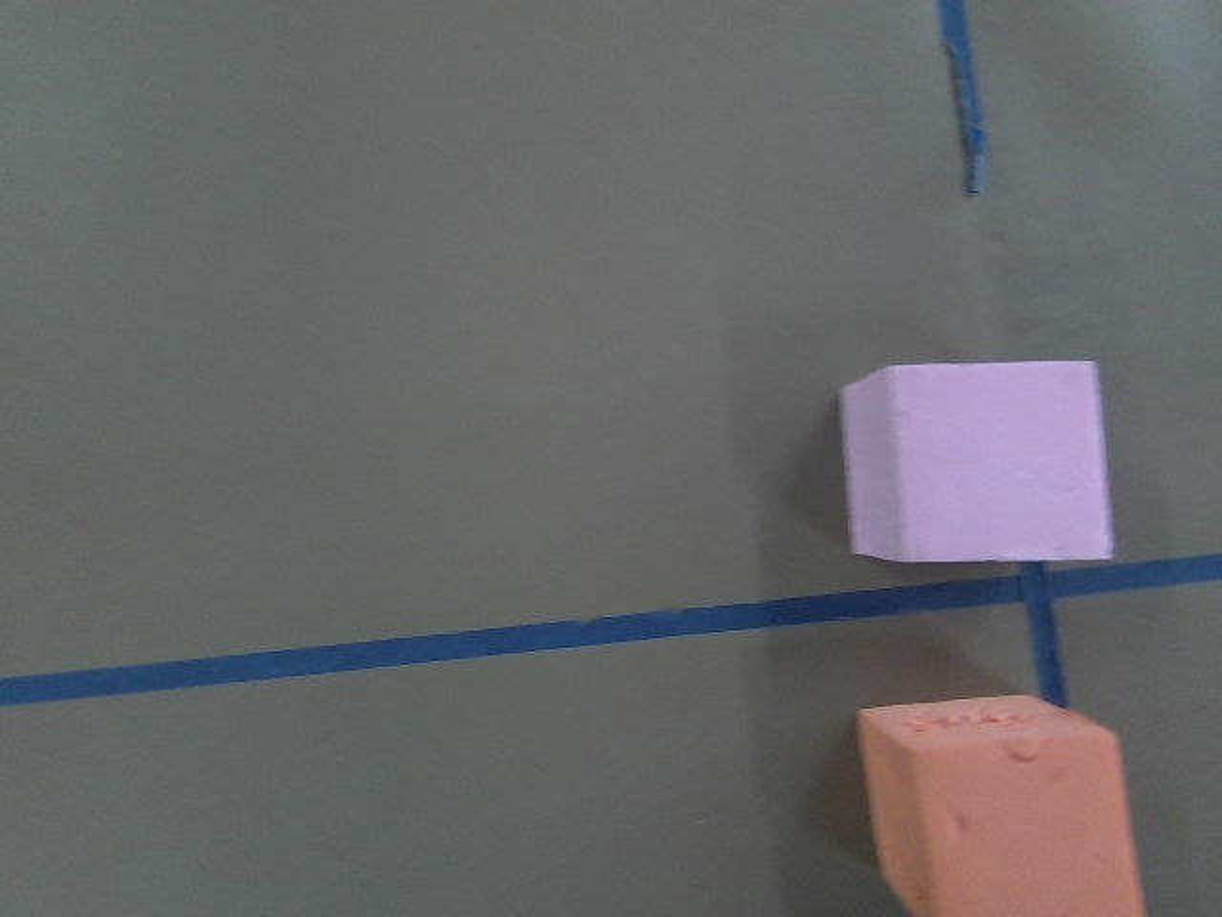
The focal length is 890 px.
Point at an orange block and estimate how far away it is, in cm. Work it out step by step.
Position in the image: (999, 803)
Endpoints: (873, 824), (1126, 801)
Apparent size = √((1126 - 873)² + (824 - 801)²) = 254 px
Physical size ≈ 7.9 cm
Distance from the camera = focal length · physical size / apparent size = 890 · 7.9 / 254 = 27.7 cm
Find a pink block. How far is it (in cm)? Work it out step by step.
Position in the image: (978, 459)
Endpoints: (846, 466), (1103, 459)
Apparent size = √((1103 - 846)² + (466 - 459)²) = 257 px
Physical size ≈ 8.1 cm
Distance from the camera = focal length · physical size / apparent size = 890 · 8.1 / 257 = 28.1 cm
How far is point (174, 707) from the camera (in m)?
0.32
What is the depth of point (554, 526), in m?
0.32
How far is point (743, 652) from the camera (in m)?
0.32
